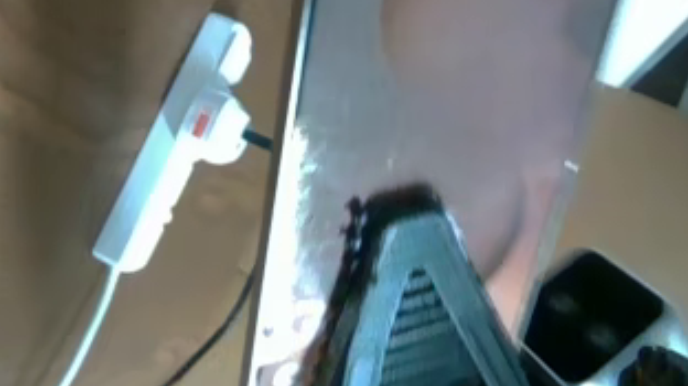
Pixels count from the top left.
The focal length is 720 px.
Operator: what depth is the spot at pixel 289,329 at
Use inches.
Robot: 6.8 in
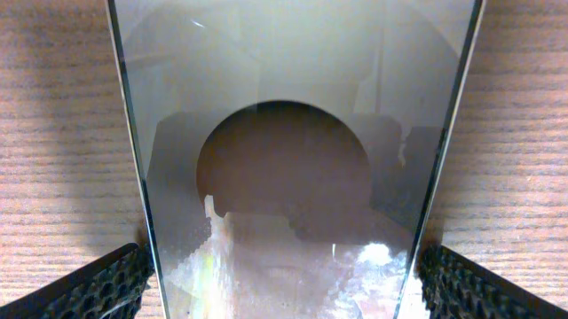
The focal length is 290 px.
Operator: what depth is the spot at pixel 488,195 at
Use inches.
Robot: 3.3 in
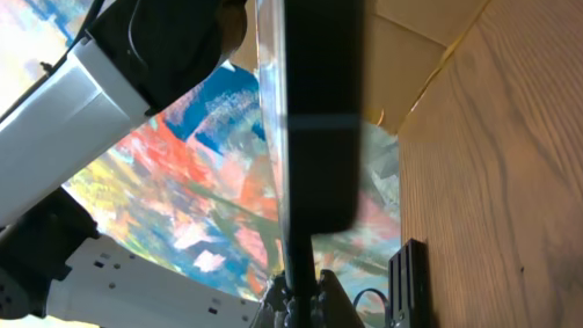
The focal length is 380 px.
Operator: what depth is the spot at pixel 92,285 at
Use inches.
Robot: 11.6 in
